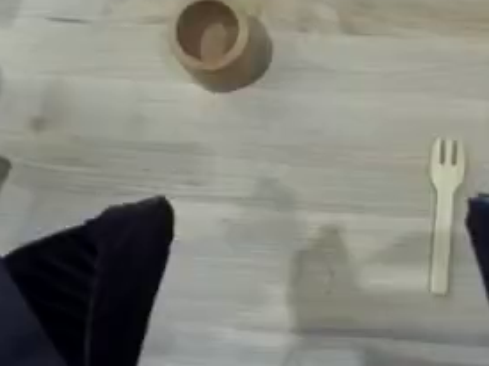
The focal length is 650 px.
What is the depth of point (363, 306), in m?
0.469
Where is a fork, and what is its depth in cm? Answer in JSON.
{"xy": [447, 155], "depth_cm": 48.0}
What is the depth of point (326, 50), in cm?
49.8
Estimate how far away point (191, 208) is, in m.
0.485
